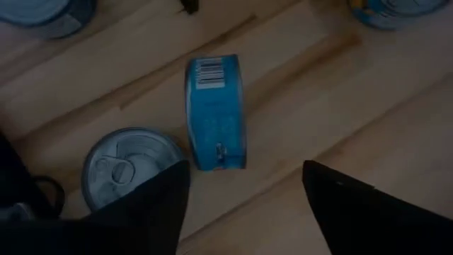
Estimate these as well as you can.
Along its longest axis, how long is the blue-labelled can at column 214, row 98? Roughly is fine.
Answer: ~0.06 m.
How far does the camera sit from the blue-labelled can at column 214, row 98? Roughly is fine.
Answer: ~0.12 m.
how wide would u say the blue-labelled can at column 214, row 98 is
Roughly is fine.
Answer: ~0.03 m.
